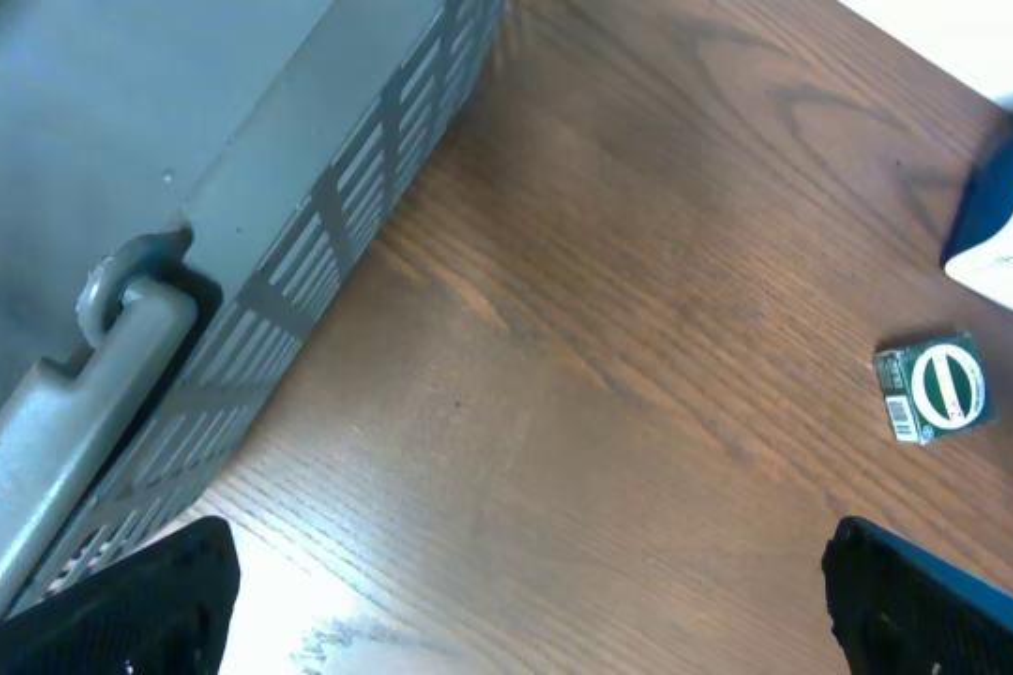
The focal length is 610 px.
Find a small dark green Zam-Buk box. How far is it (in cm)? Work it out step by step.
Location: (931, 372)
Opposite edges: (886, 401), (983, 377)
Size in the image = √((983 − 886)² + (401 − 377)²) = 100 px
True size ≈ 6.6 cm
Distance = focal length × true size ÷ size in the image = 610 × 6.6 ÷ 100 = 40.3 cm
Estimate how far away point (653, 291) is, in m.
0.41
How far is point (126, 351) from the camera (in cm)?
13.3
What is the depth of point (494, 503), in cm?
37.4
